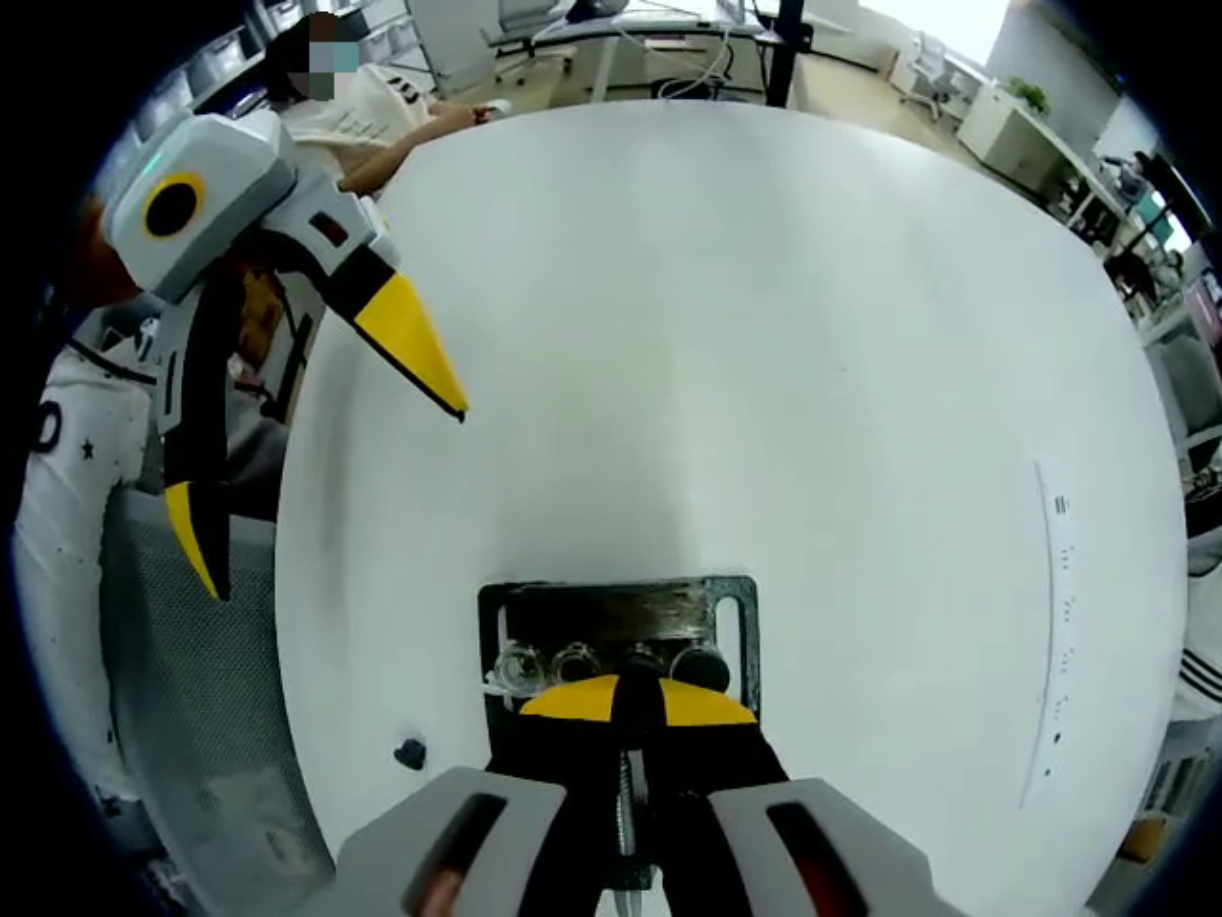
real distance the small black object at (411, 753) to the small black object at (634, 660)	162 mm
